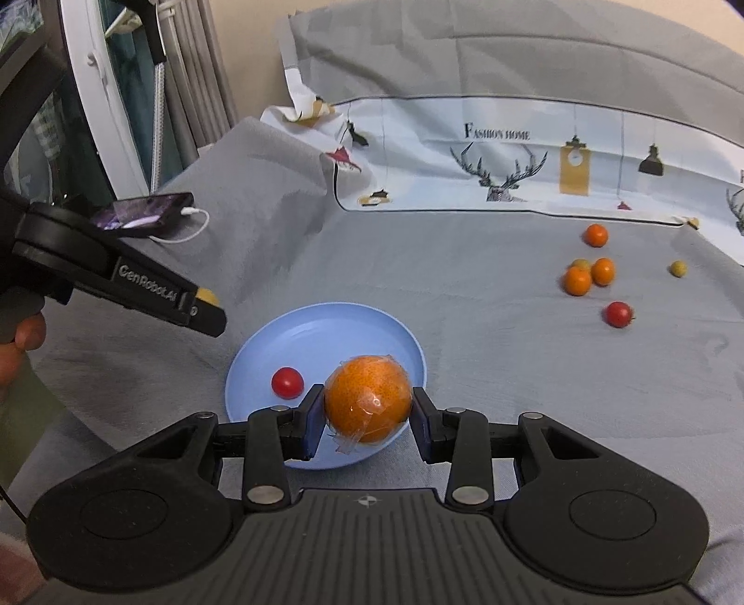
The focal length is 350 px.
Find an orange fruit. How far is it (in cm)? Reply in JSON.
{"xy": [368, 393], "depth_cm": 12.4}
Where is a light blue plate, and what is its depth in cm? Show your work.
Position in the image: (314, 339)
Endpoints: (229, 372), (414, 337)
Span in pixels = sqrt((414 - 229)**2 + (372 - 337)**2) = 188 px
Actual span ~ 19.6 cm
Depth = focal length * actual span / span in pixels = 350 * 19.6 / 188 = 36.5 cm
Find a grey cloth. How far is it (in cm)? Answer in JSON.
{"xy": [657, 389], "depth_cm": 27.8}
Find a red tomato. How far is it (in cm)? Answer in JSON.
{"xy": [288, 383], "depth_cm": 32.6}
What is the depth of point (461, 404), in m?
0.319
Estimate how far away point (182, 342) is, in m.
0.319
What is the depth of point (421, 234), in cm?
53.5
